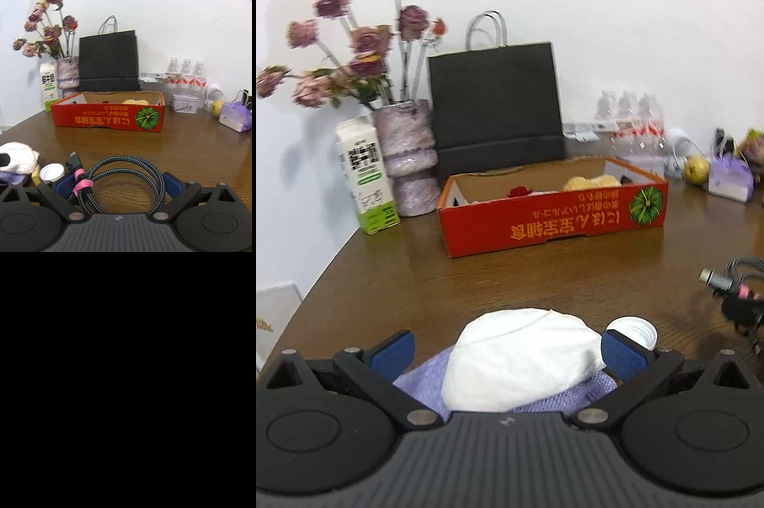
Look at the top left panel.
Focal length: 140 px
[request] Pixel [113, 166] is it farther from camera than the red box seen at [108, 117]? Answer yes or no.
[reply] No
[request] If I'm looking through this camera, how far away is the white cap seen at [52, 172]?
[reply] 18.9 centimetres
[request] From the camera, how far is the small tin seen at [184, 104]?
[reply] 52.3 centimetres
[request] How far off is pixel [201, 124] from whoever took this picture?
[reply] 42.1 centimetres
